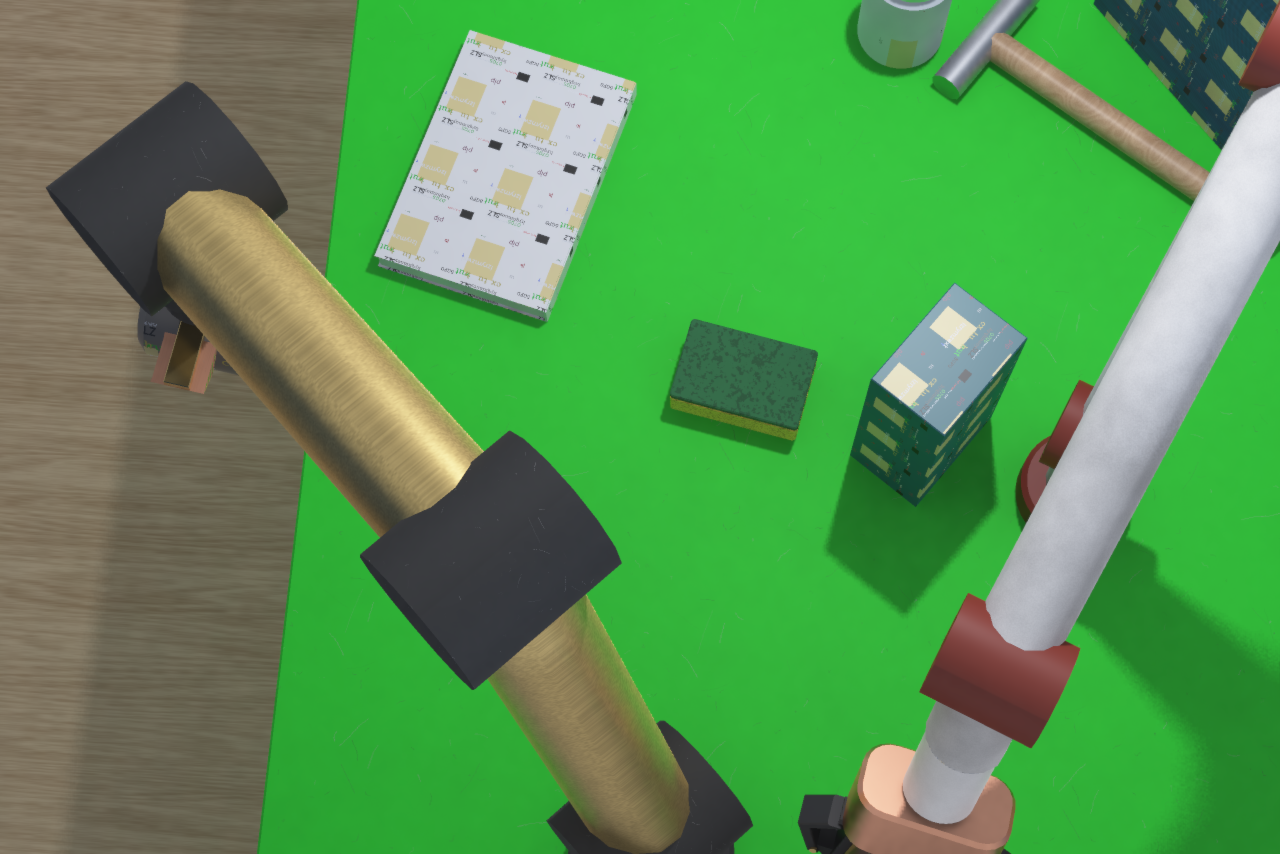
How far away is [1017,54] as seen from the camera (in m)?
1.713

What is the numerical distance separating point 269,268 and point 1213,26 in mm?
817

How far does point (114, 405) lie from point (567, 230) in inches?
36.48

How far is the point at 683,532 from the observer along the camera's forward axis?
1.622m

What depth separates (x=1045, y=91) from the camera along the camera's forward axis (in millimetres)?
1711

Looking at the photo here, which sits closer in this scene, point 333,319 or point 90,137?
point 333,319

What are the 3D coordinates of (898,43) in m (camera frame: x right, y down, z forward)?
(0.204, -0.302, 1.694)

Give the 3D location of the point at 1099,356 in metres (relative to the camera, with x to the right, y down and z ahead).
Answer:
(0.355, -0.054, 1.661)

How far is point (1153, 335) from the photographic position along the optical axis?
1167 mm

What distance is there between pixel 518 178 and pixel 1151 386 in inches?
26.18

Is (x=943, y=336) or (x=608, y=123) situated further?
(x=608, y=123)

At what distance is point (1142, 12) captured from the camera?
1.692 m

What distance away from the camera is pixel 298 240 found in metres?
2.480

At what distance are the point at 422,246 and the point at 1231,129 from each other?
638 mm

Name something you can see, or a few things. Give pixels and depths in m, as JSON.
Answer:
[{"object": "hammer", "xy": [1061, 94], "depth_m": 1.705}, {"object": "sponge", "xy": [743, 379], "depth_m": 1.625}]

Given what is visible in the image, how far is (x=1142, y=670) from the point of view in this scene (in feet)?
5.202

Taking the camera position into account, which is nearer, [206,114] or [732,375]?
[206,114]

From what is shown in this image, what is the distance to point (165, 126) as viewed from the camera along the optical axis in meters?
1.162
